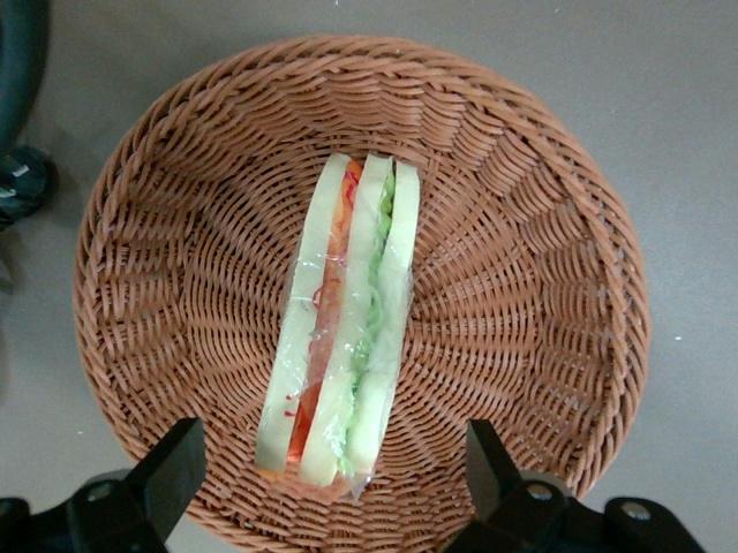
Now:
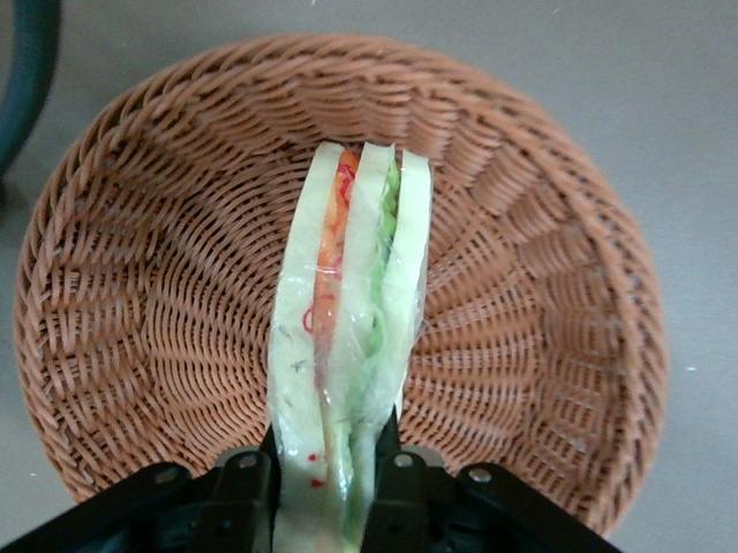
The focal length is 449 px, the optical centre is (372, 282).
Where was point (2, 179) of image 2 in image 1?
[56, 164]
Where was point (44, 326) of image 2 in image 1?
[99, 294]
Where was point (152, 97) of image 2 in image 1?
[198, 91]
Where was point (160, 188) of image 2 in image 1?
[199, 172]
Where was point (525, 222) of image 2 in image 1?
[525, 203]
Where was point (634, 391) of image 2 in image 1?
[620, 352]
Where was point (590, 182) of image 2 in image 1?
[583, 166]
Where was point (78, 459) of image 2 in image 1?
[127, 413]
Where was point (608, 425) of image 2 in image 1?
[597, 384]
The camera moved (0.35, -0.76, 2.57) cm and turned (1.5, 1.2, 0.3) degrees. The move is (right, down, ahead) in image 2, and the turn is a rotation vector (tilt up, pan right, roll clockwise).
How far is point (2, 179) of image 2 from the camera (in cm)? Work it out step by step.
Match in image 1: (56, 164)
Lens distortion: small
Without the rotation = (56, 164) rotated by (-1.5, -1.2, -0.3) degrees = (43, 176)
Parallax in x = 43 - 2 = 41 px
Pixels from centre = 43 - 372 = -329 px
Depth = (focal length · move right - pixels from centre · move ahead) / parallax = (449 · 0.35 - (-329) · 2.57) / 41 = (157.15 - (-845.53)) / 41 = 1002.68 / 41 = 24.5 cm
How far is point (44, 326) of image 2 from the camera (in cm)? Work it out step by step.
Match in image 1: (99, 294)
Lens distortion: small
Without the rotation = (99, 294) rotated by (-1.5, -1.2, -0.3) degrees = (86, 307)
Parallax in x = 86 - 44 = 42 px
Pixels from centre = 86 - 372 = -286 px
Depth = (focal length · move right - pixels from centre · move ahead) / parallax = (449 · 0.35 - (-286) · 2.57) / 42 = (157.15 - (-735.02)) / 42 = 892.17 / 42 = 21.2 cm
